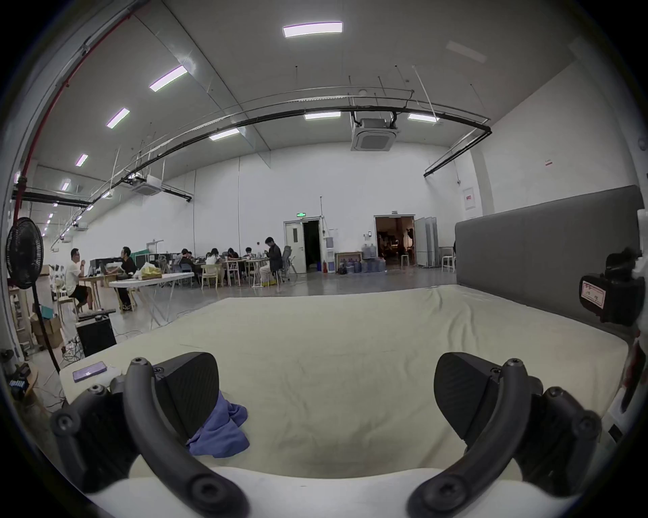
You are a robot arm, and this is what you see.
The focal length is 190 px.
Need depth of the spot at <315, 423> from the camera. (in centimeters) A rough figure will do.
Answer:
30 cm.
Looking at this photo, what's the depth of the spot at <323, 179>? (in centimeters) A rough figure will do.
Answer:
706 cm.
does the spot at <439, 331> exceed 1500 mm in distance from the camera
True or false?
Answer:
False.
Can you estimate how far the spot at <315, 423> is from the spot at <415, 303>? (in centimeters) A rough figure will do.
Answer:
92 cm.
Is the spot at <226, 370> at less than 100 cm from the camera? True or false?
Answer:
True.
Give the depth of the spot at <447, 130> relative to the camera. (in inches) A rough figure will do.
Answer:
209 in.
